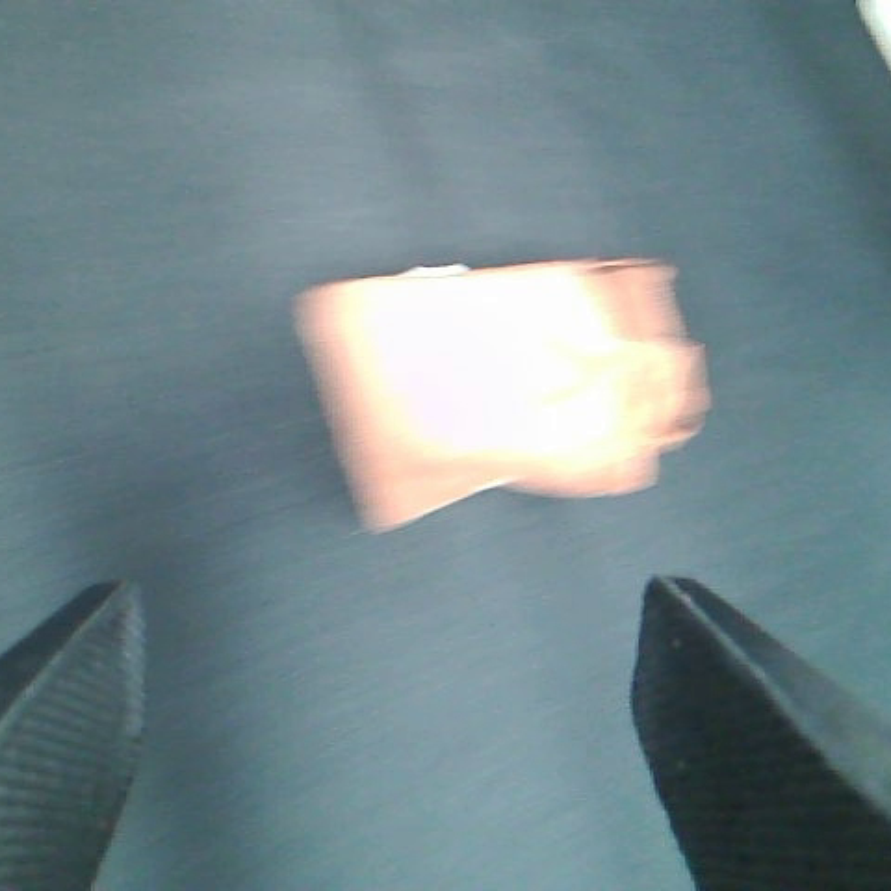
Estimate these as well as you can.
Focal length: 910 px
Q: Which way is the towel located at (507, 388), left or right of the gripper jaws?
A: right
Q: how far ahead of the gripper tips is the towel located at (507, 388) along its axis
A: 12.8 in
